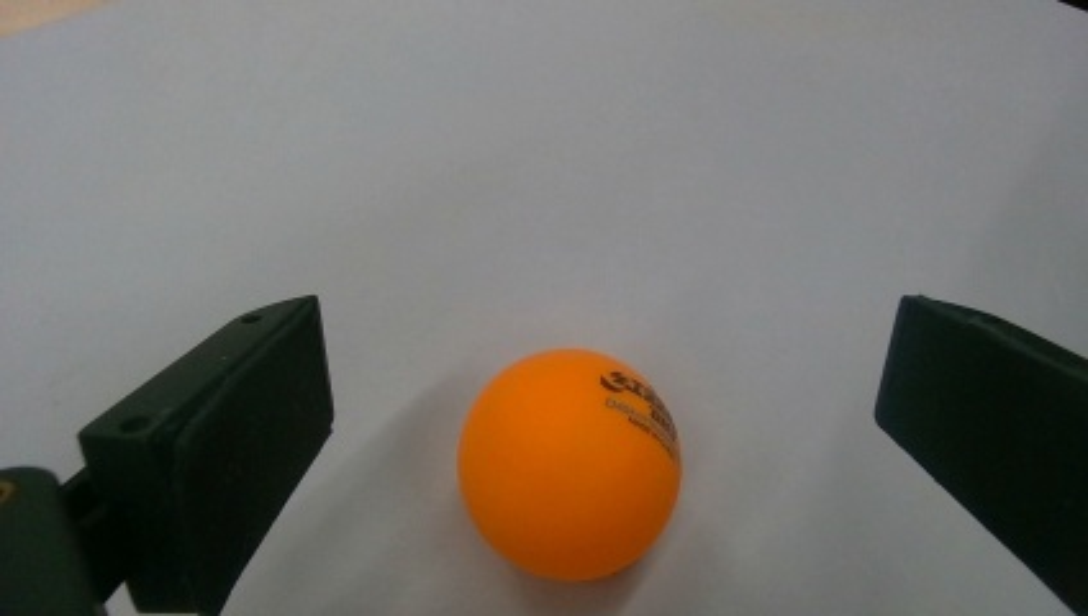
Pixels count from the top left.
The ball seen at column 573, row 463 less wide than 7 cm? Yep.
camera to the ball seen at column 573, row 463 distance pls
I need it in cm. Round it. Its depth is about 9 cm.
